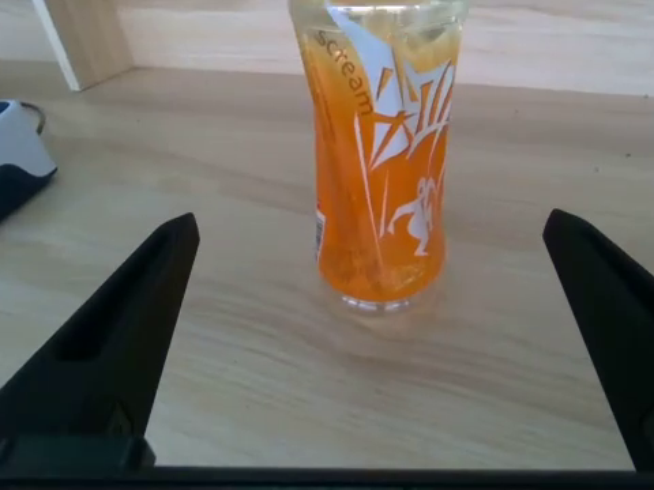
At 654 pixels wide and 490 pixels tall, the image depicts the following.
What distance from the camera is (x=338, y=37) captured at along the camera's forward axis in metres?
0.151

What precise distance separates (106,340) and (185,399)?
0.498ft

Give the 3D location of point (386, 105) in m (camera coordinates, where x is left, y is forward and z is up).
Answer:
(-0.022, 0.162, 0.051)

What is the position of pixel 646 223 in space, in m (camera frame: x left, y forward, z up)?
(-0.216, 0.294, 0.014)

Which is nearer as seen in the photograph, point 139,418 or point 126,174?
point 139,418

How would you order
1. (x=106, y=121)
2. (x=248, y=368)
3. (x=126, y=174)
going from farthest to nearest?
1. (x=106, y=121)
2. (x=126, y=174)
3. (x=248, y=368)

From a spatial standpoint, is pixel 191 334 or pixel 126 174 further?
pixel 126 174

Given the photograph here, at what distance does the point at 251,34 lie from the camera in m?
0.573

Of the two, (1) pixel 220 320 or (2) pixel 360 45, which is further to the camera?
(1) pixel 220 320

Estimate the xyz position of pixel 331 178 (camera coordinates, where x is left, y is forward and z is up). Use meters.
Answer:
(-0.002, 0.196, 0.029)

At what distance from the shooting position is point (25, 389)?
7.1 centimetres

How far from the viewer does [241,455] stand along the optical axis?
196 millimetres

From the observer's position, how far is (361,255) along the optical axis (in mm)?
209

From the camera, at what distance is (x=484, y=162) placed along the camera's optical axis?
0.370 meters

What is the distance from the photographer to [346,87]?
6.41 inches

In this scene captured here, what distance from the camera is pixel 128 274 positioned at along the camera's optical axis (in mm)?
94

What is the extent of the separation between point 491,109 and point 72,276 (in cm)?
39.9

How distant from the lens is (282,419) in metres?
0.207

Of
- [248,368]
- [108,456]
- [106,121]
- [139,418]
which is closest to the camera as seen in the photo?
[108,456]

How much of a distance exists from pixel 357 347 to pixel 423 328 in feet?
0.123

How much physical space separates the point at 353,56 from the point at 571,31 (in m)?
0.399

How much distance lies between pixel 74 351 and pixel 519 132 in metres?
0.416

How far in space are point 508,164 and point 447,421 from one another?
0.799ft
